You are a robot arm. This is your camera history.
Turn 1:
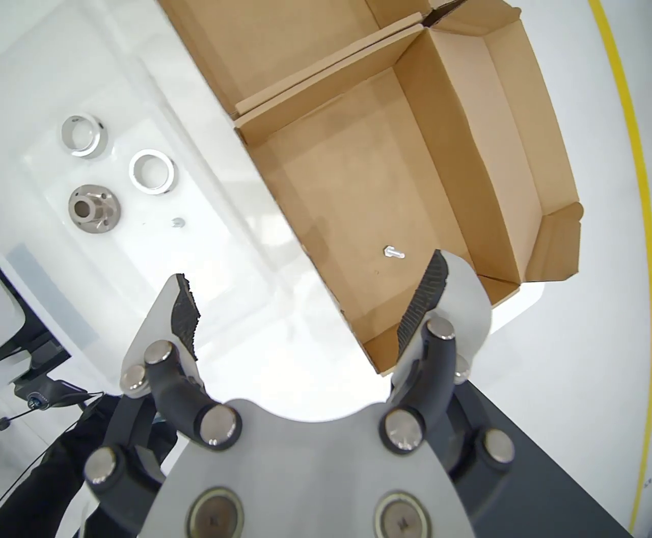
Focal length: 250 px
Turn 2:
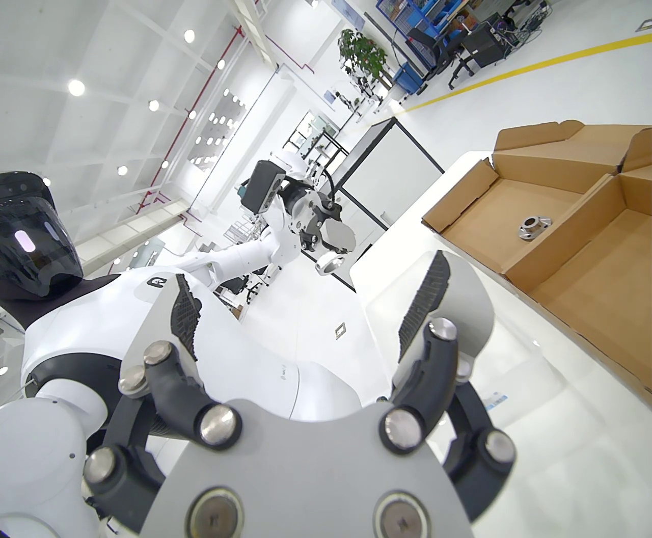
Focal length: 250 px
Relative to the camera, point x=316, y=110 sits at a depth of 5.64 m.
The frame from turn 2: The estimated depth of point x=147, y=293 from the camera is 0.40 m.
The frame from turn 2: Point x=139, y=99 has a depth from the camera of 4.10 m.
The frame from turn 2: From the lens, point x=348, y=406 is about 0.53 m away.
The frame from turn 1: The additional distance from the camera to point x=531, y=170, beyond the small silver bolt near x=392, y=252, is 0.05 m.
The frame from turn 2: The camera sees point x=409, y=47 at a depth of 3.62 m.
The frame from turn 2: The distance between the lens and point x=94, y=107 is 3.51 m.
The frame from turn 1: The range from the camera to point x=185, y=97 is 0.27 m.
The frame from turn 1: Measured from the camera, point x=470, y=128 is 0.25 m away.
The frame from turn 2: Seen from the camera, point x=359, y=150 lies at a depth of 1.13 m.
